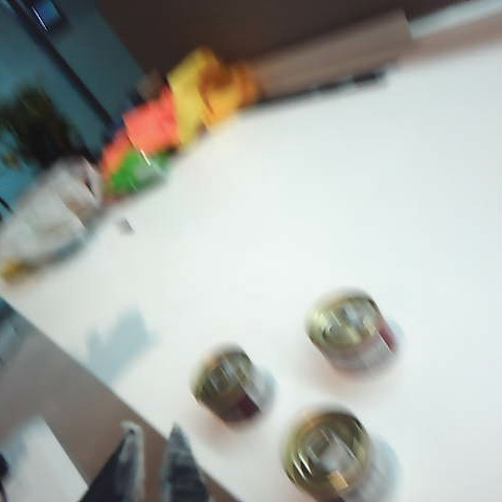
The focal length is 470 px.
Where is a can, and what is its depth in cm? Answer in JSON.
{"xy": [347, 328], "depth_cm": 34.4}
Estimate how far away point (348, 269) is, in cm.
44.0
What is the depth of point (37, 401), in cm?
203.5
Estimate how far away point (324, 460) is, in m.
0.276
